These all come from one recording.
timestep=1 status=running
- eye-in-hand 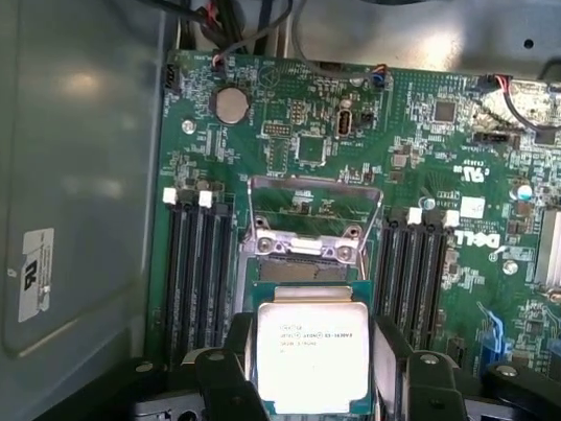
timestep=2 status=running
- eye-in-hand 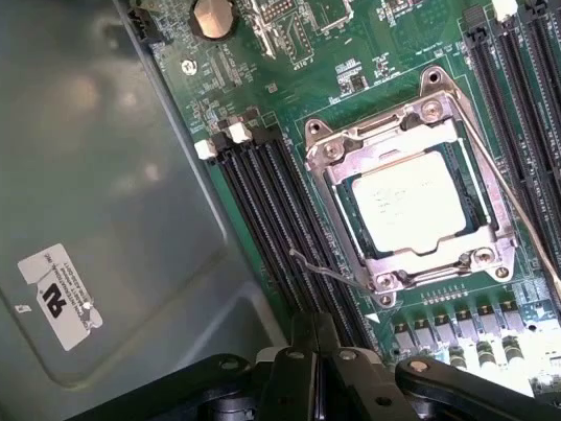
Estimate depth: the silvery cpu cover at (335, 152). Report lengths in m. 0.188 meters.
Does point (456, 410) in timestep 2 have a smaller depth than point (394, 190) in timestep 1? Yes.
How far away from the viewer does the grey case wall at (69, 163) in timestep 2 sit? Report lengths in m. 0.144 meters.
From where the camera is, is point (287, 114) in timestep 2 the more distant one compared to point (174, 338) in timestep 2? Yes.
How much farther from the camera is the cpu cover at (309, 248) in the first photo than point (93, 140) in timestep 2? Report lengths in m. 0.072 meters.
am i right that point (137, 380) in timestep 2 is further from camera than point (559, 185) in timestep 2 No.
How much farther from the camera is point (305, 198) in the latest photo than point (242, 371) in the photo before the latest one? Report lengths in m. 0.104 meters.
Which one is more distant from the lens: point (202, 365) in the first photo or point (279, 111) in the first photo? Point (279, 111) in the first photo.
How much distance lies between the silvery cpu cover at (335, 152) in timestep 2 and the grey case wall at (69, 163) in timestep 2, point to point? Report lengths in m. 0.110 meters.
